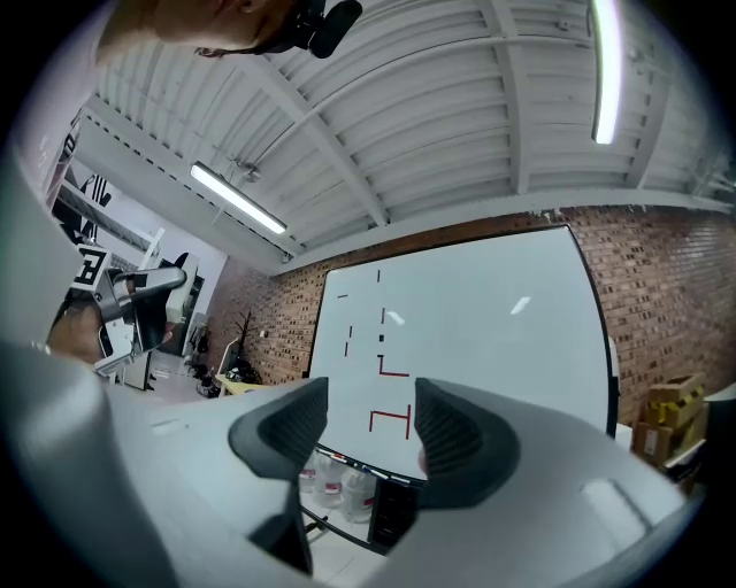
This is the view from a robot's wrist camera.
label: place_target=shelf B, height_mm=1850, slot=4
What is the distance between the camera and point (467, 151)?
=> About 1.163 metres.
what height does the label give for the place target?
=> 1850 mm
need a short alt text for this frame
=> Fisheye wrist view of a gripper facing a whiteboard with red and dark line segments on it, in a room with brick walls.
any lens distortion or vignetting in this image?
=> Yes, it has strong fisheye distortion and the corners go black.
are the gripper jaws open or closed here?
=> The jaws are open, with a gap between them.
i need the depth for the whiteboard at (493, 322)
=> It's roughly 0.483 metres from the lens.
